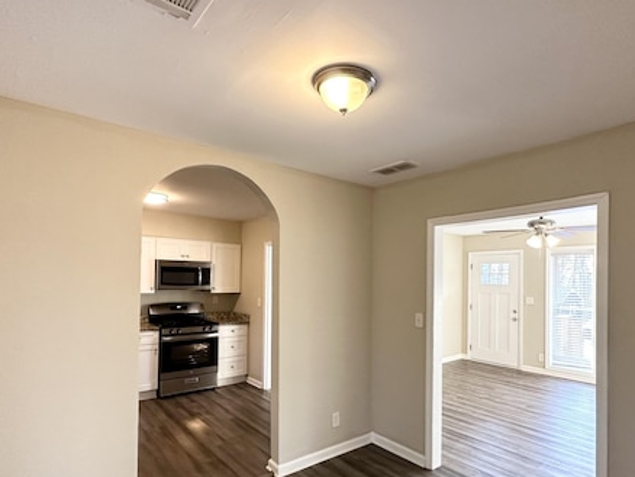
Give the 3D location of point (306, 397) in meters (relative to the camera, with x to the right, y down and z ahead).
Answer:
(-0.08, 1.37, 3.06)

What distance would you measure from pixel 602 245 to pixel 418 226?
139 centimetres

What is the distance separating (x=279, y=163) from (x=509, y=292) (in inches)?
213

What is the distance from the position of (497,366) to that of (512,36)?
254 inches

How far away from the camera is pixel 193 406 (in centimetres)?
447

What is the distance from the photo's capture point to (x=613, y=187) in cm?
213

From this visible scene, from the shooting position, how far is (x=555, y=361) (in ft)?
18.8

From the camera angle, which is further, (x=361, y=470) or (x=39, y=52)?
(x=361, y=470)

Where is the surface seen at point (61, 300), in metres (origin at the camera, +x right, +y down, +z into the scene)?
(-1.42, 0.37, 2.16)

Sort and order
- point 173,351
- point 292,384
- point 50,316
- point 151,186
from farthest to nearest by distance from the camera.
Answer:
point 173,351 → point 292,384 → point 151,186 → point 50,316

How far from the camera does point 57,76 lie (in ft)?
6.15

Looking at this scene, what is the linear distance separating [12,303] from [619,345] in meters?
3.36

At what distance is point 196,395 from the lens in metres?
4.92

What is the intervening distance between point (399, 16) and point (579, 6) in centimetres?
59

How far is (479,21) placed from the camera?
53.7 inches

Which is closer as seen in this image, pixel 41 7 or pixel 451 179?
pixel 41 7

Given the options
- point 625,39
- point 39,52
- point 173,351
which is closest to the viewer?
point 625,39

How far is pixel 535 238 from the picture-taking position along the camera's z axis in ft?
18.0

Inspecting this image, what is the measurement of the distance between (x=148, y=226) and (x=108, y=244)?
10.3 ft

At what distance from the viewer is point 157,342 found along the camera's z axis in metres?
4.83

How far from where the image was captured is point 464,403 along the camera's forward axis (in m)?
4.49

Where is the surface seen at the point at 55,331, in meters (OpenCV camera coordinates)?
(-1.44, 0.53, 2.12)

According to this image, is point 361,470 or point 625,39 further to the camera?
point 361,470
